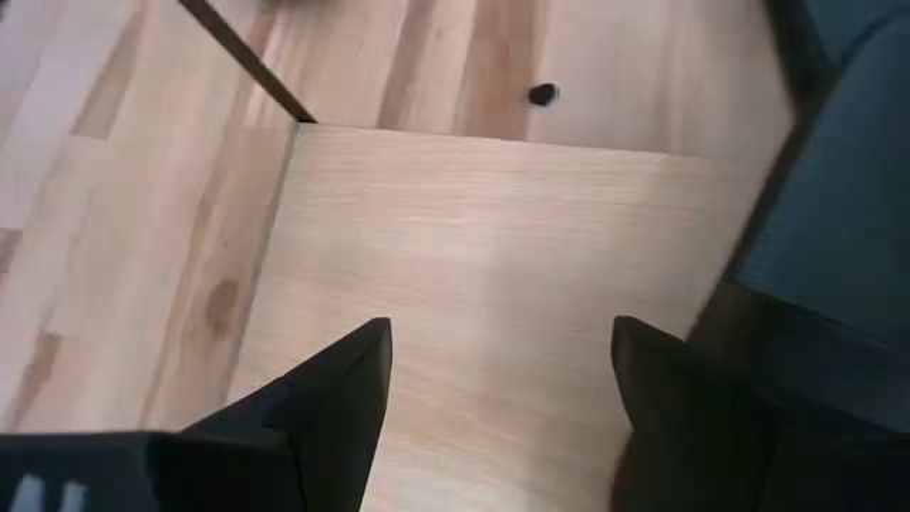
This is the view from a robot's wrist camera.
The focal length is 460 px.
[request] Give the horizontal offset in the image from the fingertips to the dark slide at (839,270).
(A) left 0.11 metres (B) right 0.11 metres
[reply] B
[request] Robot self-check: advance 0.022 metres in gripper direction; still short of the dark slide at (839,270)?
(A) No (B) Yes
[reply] B
